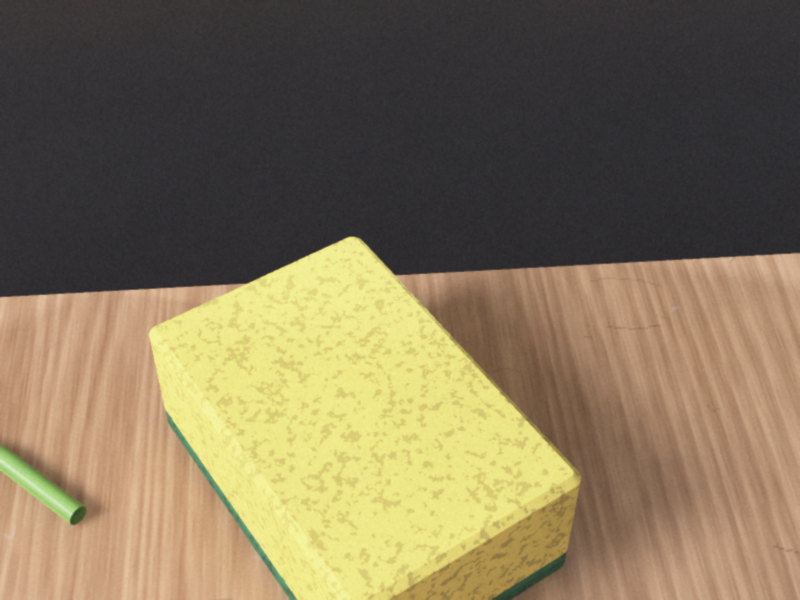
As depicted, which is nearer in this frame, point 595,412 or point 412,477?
point 412,477

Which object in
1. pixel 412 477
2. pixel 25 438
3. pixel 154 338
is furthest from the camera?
pixel 25 438

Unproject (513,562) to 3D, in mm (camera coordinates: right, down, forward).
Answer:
(28, 64, 307)

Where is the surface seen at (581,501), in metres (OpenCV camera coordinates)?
(0.050, 0.055, 0.343)

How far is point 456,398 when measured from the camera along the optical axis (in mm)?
315

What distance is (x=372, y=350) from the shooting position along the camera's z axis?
1.069ft

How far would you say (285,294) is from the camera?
1.113 feet

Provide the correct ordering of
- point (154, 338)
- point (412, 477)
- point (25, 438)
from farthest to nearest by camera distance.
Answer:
1. point (25, 438)
2. point (154, 338)
3. point (412, 477)

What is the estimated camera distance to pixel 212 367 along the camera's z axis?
32.2 cm

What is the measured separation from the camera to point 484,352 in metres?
0.379

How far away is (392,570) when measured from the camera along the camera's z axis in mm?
282

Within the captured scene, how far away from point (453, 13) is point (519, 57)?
0.032 meters

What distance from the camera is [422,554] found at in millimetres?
284

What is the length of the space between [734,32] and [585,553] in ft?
0.702

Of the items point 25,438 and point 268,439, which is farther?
point 25,438

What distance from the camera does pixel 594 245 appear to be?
0.524 metres

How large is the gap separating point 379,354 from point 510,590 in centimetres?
6.9

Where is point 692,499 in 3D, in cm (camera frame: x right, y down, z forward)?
(8.0, 5.5, 34.3)

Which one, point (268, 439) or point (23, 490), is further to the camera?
point (23, 490)

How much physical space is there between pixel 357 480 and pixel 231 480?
0.040 m

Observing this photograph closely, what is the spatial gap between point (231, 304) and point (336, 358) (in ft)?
0.113

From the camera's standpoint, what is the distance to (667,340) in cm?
38.3
